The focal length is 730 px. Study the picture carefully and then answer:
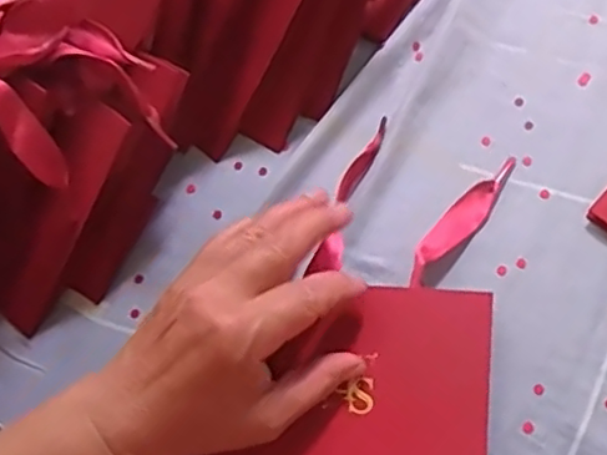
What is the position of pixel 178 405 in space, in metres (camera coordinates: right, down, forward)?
(-0.055, 0.079, 0.322)

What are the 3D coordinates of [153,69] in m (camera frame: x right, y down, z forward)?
(-0.074, -0.078, 0.377)

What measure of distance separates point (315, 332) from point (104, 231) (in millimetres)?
133

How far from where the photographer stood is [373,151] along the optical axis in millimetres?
426

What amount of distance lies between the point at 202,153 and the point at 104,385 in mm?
168

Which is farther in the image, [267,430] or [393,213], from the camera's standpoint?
[393,213]

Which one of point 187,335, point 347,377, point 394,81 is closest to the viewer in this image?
point 187,335

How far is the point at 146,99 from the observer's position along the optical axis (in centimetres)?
38.5

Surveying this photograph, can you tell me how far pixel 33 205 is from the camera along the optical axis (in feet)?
1.36

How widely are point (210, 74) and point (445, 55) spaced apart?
0.14 meters

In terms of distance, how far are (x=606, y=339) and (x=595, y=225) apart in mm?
65

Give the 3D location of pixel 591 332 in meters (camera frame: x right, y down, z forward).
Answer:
(0.149, 0.054, 0.369)

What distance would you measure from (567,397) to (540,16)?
0.24 meters

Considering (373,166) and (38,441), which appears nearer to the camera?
(38,441)

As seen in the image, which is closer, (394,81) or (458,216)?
(458,216)

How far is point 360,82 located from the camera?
44.8cm

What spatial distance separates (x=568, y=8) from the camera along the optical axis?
45.9 centimetres

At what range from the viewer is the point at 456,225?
404 millimetres

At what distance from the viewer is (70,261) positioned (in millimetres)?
408

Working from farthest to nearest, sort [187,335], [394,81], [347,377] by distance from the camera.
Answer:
[394,81], [347,377], [187,335]

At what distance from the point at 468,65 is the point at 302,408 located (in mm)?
237

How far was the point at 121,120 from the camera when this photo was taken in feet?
1.25

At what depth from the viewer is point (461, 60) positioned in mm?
449
